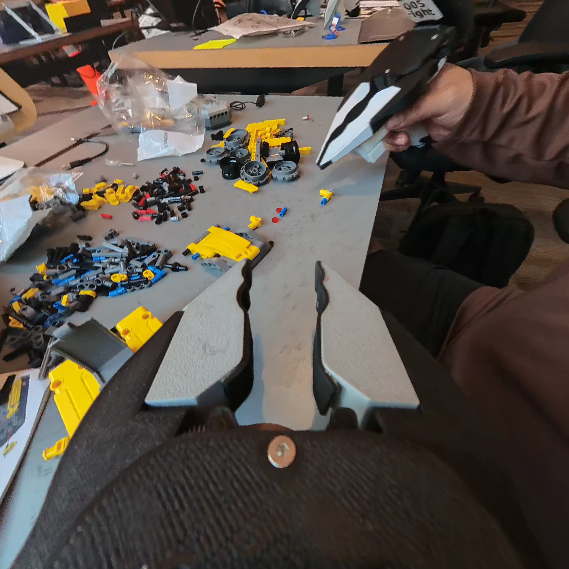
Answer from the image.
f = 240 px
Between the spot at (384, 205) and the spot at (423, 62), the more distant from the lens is the spot at (384, 205).
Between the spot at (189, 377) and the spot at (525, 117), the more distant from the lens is the spot at (525, 117).
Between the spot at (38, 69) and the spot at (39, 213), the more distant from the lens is the spot at (38, 69).
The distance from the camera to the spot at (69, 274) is 24.7 cm.
